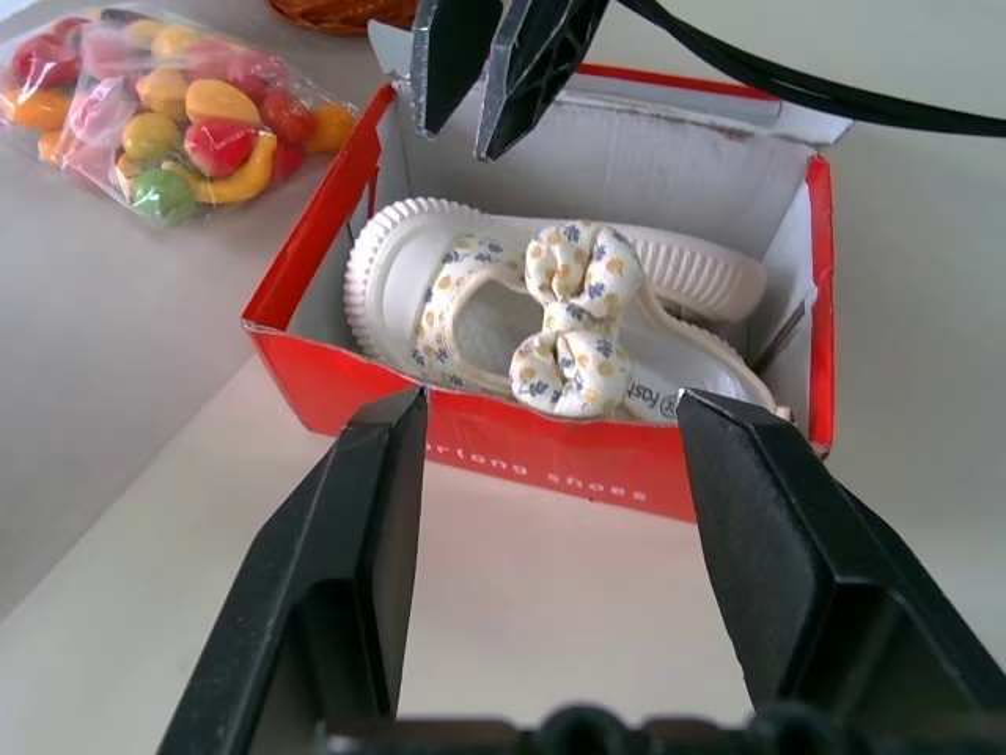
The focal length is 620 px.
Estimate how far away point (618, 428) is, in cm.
19.1
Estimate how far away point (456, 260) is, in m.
0.23
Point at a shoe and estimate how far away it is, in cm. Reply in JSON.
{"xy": [554, 323], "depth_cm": 19.0}
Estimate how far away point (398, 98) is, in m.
0.27
